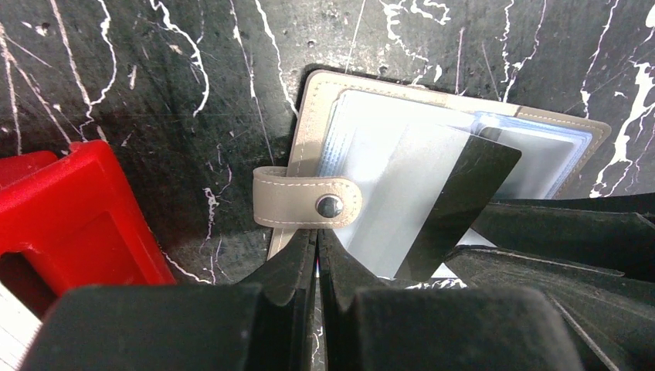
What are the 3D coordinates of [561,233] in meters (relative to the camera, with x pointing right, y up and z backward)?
(0.104, -0.019, -0.143)

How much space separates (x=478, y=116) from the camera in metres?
0.141

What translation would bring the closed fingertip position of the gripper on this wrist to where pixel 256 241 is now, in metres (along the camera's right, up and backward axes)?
(-0.028, -0.007, -0.006)

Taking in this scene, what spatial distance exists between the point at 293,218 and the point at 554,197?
0.547 ft

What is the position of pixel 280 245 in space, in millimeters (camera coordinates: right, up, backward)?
(-19, -26, -152)

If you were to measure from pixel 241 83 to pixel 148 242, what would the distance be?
0.197 ft

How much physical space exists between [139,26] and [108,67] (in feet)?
0.052

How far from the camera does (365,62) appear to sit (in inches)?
4.75

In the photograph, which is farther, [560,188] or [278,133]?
[560,188]

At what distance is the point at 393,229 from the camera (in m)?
0.158

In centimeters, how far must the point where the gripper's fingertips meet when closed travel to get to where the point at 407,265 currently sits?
5.7

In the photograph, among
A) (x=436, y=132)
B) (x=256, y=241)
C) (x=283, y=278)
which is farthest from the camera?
(x=256, y=241)

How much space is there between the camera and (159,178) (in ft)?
0.409

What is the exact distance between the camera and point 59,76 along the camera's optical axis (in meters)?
0.098

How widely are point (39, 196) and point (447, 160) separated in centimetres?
13.3

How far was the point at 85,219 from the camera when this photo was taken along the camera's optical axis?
0.084 metres

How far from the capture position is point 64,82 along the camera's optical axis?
9.9cm

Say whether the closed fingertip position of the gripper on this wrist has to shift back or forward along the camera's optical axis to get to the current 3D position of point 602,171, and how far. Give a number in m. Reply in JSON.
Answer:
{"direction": "forward", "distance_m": 0.048}

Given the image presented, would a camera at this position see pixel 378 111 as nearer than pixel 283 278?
No

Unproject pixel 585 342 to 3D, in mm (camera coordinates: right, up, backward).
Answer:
(94, -55, -117)

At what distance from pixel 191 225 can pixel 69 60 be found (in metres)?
0.071

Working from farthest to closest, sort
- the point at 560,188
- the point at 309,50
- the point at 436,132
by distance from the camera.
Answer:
the point at 560,188
the point at 436,132
the point at 309,50

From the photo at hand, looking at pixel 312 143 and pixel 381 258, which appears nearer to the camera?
pixel 312 143

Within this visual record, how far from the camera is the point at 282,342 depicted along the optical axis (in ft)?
0.166

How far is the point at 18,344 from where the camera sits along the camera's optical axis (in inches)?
3.10

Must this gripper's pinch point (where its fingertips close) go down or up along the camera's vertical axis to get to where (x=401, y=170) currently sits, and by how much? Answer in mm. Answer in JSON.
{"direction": "up", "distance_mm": 25}

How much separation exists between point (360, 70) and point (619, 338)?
0.430 ft
